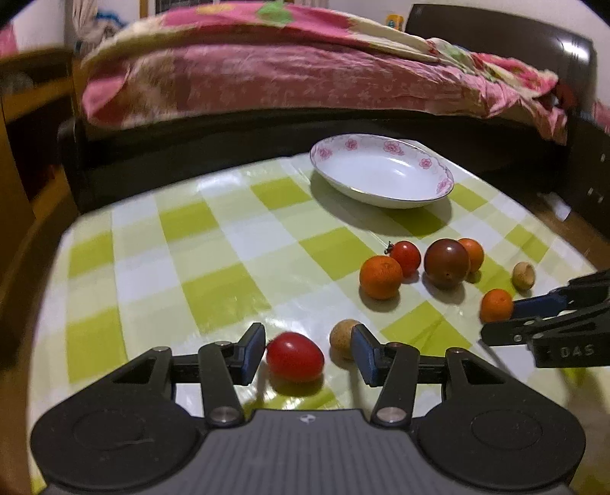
Prompt: Which piece, left or right, would the brown round fruit at (445, 260) land in if the picture were sliced top to bottom at a point between the brown round fruit at (445, 260) and the red tomato at (293, 358)?
Response: right

Prompt: Which way, left or right, would the brown round fruit at (445, 260) travel in the picture if someone kicked it straight at the small tan round fruit at (339, 337)?
Response: left

Prompt: With a dark bar growing down from the image's top, would the small tan round fruit at (339, 337) stay uncovered longer than the brown round fruit at (445, 260)?
Response: yes

